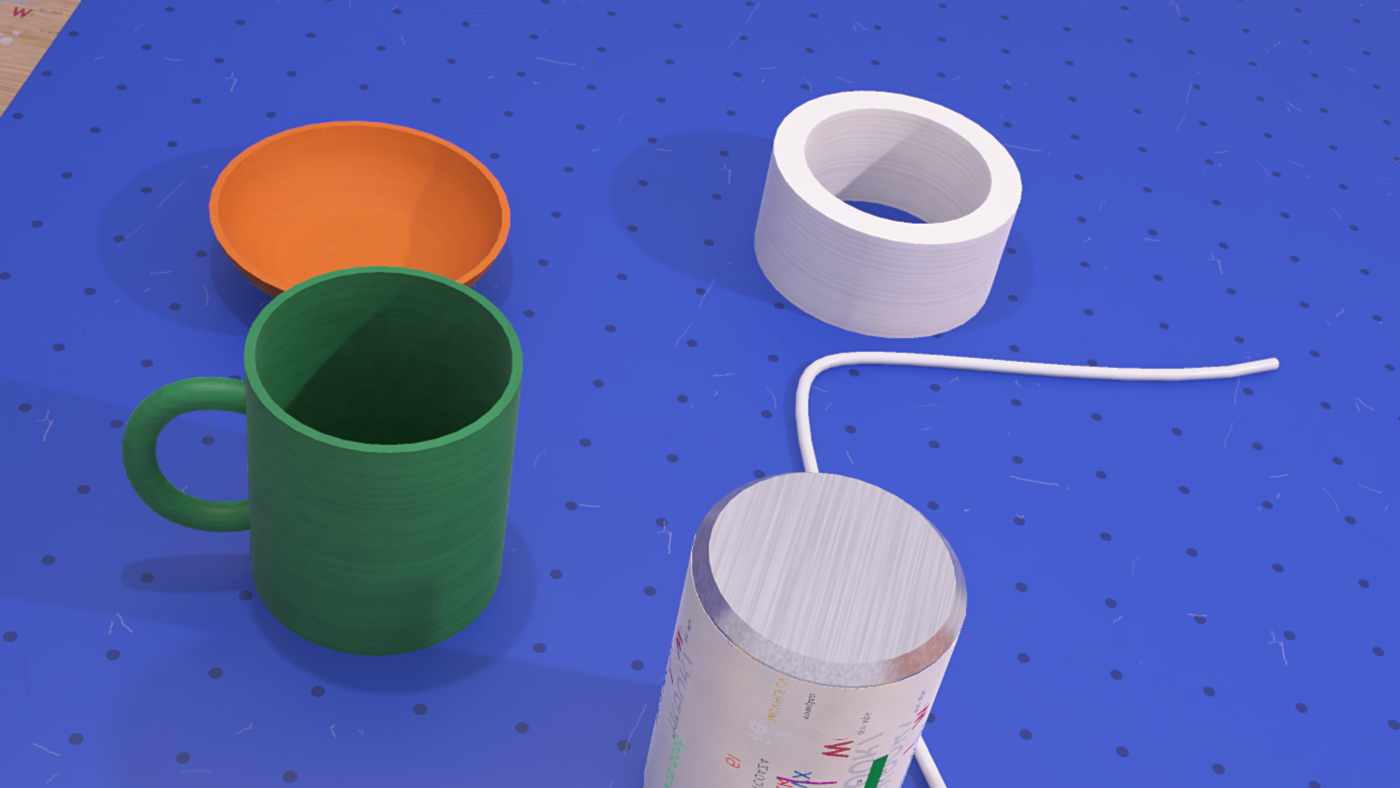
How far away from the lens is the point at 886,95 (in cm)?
76.0

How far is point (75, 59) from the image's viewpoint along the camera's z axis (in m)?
0.777

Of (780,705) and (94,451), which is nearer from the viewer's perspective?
(780,705)

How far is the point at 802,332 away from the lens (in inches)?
28.22

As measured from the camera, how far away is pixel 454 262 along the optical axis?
0.706 meters

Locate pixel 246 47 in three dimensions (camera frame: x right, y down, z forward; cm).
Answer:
(-19.9, -15.2, 80.1)

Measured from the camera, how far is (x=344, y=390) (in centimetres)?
59.7

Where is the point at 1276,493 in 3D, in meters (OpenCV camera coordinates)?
(0.217, 0.037, 0.689)

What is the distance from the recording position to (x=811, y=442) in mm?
668

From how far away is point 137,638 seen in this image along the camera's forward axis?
56.6 cm

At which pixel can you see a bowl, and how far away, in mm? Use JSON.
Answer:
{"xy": [357, 205], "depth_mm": 725}

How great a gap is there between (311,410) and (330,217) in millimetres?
147

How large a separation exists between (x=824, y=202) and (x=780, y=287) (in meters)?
0.046

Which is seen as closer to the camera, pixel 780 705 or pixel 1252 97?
pixel 780 705

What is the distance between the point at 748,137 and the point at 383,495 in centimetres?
33.6

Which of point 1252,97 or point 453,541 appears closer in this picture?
point 453,541

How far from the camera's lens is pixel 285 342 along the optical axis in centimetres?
56.3

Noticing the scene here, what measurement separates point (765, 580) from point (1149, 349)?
32.1 cm
